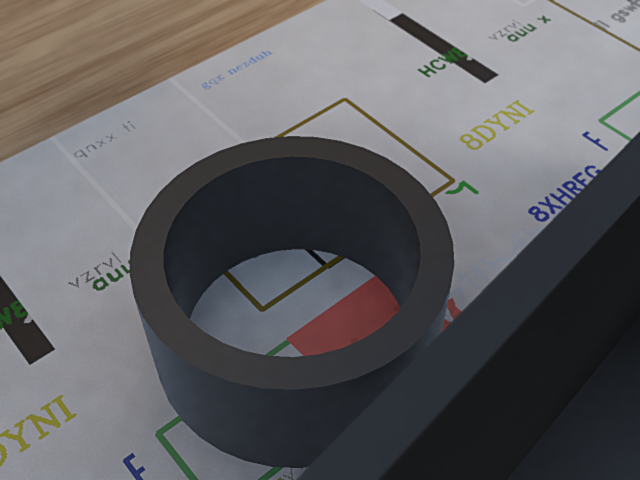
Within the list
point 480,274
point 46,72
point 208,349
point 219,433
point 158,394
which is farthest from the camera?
point 46,72

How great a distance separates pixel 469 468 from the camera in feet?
0.578

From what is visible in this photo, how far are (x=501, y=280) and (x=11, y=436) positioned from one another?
7.03 inches

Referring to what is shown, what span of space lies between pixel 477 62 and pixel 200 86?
12.7 centimetres

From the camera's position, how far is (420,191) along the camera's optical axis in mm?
254

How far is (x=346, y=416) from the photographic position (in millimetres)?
226

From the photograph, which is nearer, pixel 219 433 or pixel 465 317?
pixel 465 317

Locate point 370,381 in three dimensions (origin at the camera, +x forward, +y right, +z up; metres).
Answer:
(0.216, 0.014, -0.038)

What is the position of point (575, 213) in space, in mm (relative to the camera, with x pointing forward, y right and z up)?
(151, 48, 5)

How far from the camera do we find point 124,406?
25.9cm

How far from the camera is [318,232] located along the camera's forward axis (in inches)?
11.49

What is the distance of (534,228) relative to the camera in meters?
0.307

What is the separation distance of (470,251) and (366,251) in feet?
0.136

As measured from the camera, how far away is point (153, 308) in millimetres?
225

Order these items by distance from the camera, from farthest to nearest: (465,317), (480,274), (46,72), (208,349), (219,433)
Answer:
(46,72), (480,274), (219,433), (208,349), (465,317)

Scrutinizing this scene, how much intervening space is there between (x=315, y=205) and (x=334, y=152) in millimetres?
24

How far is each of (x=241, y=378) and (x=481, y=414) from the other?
7.8 centimetres

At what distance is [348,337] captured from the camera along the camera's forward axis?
276mm

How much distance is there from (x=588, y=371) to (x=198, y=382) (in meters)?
0.120

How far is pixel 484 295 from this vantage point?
0.139 meters

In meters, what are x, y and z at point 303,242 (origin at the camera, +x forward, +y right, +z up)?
(0.297, -0.006, -0.001)

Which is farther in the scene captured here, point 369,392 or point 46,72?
point 46,72

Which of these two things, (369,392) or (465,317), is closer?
(465,317)
